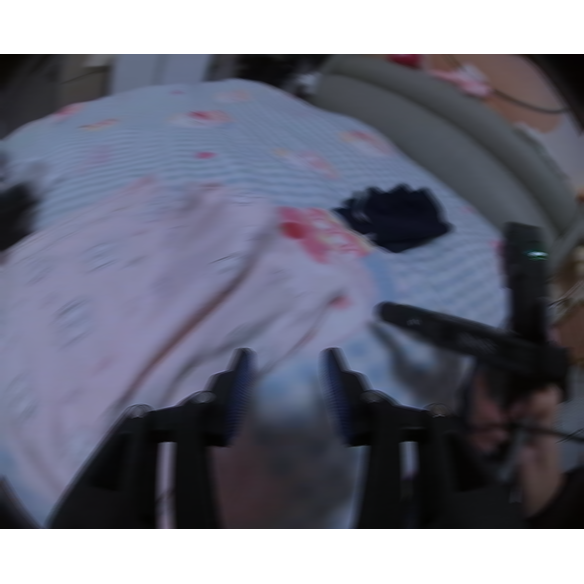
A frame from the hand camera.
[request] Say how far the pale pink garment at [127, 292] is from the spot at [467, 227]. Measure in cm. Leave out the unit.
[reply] 64.0
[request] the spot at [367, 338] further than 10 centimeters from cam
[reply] Yes
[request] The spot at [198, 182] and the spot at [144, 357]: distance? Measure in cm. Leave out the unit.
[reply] 24.5
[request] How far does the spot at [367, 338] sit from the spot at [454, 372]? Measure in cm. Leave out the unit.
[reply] 13.9
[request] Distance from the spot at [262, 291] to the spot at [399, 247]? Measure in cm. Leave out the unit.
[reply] 25.0
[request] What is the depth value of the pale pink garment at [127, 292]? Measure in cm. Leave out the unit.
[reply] 14.6
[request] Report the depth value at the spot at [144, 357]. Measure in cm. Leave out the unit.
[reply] 12.8
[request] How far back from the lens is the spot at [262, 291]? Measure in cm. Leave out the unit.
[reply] 19.3
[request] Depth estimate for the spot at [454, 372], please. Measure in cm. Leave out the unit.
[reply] 20.6
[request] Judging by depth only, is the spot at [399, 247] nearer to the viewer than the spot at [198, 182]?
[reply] No
